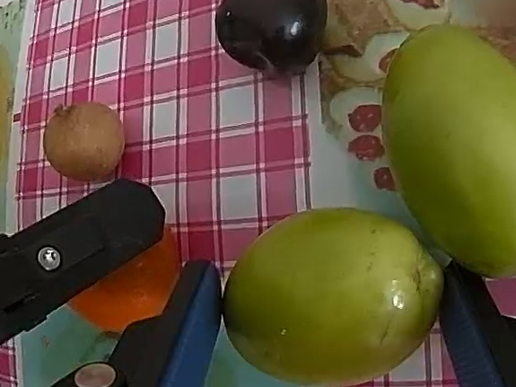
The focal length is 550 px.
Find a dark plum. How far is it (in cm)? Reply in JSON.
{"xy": [275, 11], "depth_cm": 13.5}
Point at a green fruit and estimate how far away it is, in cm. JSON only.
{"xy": [485, 161], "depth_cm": 9.8}
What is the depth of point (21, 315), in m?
0.091
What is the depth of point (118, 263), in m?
0.118
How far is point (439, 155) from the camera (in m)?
0.104
